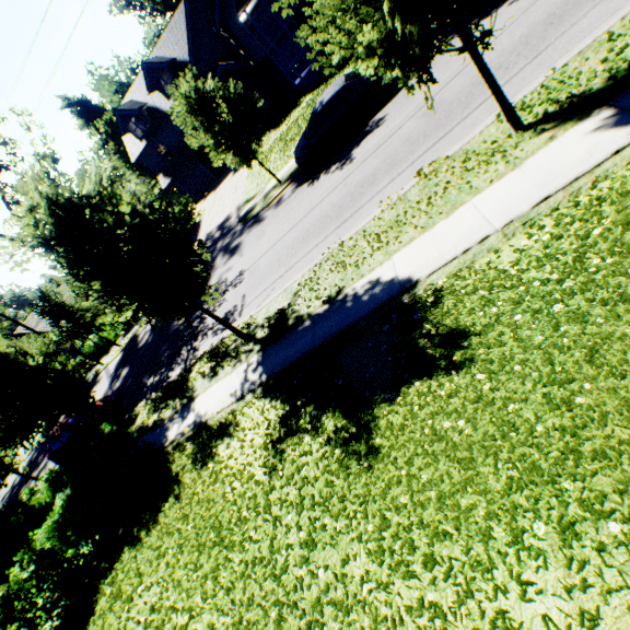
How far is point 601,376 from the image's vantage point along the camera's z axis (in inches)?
132

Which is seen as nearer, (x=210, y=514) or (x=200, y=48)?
(x=210, y=514)

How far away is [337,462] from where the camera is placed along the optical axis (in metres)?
5.05

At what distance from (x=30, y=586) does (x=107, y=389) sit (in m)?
15.3

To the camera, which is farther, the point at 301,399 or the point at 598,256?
the point at 301,399

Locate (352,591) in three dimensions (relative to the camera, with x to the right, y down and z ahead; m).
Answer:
(0.39, 2.90, 3.80)

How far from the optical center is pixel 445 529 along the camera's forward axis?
349 centimetres

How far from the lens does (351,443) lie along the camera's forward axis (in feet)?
16.6

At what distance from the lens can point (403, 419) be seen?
472 cm

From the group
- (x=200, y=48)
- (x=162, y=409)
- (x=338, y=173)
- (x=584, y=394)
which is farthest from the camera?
(x=200, y=48)

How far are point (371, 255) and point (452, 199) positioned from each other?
1.95m

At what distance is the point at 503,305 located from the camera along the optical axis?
471 centimetres

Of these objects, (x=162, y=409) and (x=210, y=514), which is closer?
(x=210, y=514)

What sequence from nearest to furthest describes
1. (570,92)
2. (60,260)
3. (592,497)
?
1. (592,497)
2. (570,92)
3. (60,260)

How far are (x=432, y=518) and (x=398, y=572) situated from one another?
60cm

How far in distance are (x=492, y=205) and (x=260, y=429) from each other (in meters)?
6.02

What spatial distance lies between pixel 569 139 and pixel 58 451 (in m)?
20.8

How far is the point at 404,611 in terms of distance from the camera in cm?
335

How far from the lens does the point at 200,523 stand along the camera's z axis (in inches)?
257

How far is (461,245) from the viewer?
19.8 ft

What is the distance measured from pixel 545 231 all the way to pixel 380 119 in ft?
32.8

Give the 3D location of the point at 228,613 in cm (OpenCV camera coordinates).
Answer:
(-118, 397, 477)

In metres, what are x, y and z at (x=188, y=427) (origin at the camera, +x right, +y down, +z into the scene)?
(-3.55, 3.11, 9.75)
